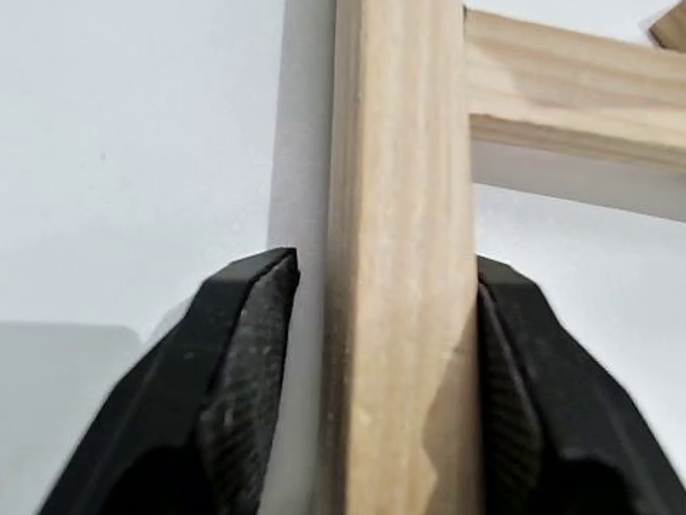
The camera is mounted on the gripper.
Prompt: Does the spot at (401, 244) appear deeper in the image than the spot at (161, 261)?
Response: No

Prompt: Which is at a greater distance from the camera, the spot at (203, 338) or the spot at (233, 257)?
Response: The spot at (233, 257)

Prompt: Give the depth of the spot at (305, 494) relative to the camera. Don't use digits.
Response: Four inches

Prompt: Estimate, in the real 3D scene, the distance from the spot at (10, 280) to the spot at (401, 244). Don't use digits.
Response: Three inches

